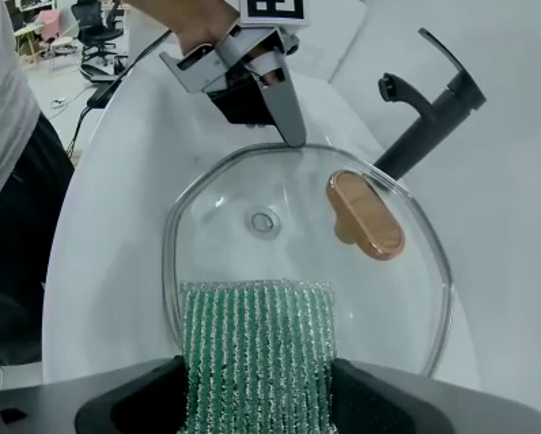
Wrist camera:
Query: If I'm looking through this camera, how far away is the green sponge seen at (256, 358)?
Result: 73 millimeters
Query: Range to the spot at (339, 211)?
Result: 142 millimeters
Query: In terms of depth, which comes first from the camera: the spot at (192, 332) or the spot at (416, 140)?
Result: The spot at (192, 332)
Query: Using depth, how far is the spot at (192, 332) from the green sponge seen at (256, 358)?
Result: 31 millimeters
